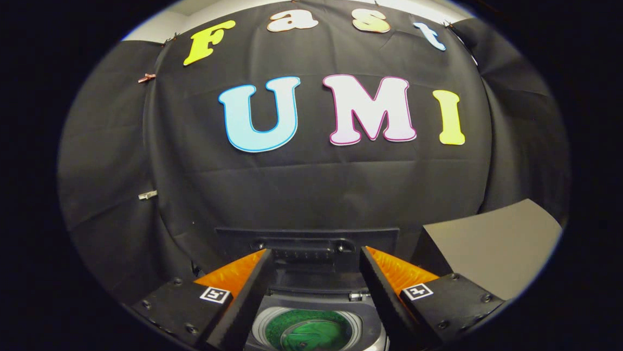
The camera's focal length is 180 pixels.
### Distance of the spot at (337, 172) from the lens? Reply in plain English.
65.8 centimeters from the camera.

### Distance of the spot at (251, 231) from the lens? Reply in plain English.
29.9 centimeters from the camera.

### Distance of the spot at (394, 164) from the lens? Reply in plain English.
65.3 centimeters from the camera.

